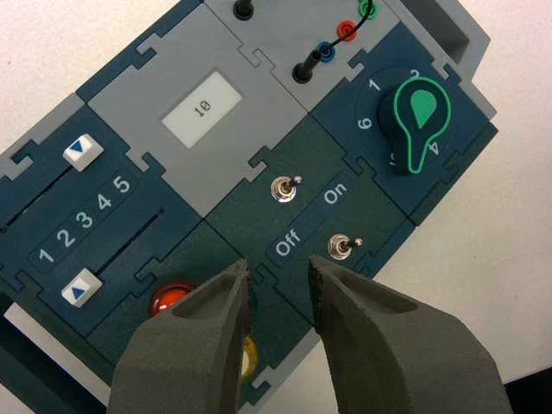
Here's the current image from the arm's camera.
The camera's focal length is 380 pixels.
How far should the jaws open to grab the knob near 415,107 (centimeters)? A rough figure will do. 5
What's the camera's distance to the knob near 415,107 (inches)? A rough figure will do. 10
